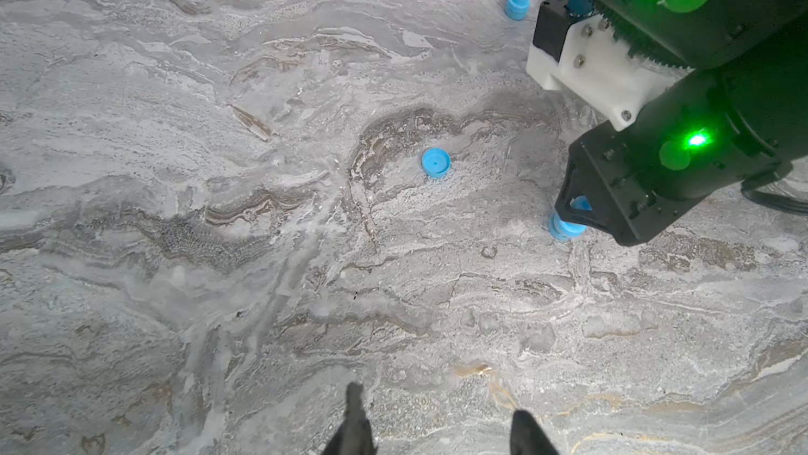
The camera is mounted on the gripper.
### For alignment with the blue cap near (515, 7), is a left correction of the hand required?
no

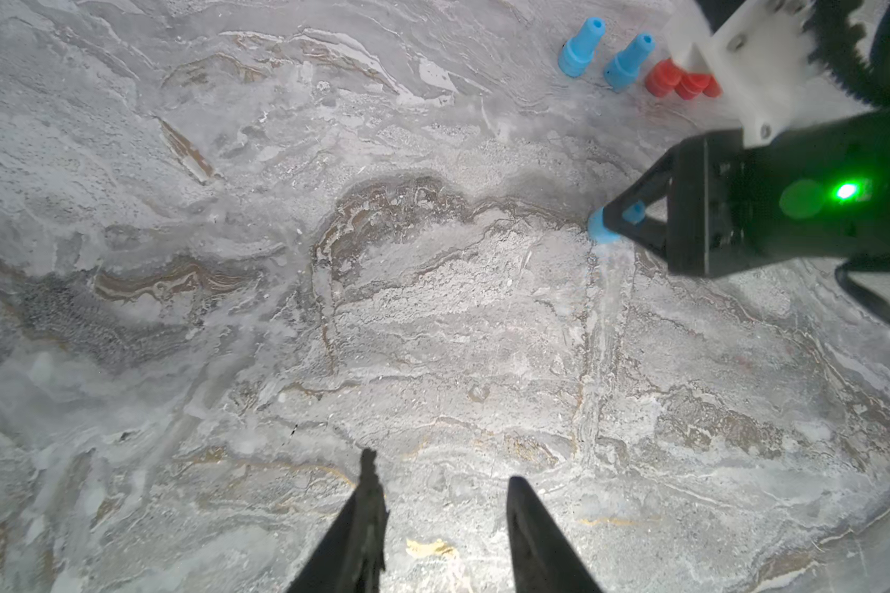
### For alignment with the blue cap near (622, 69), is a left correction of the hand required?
no

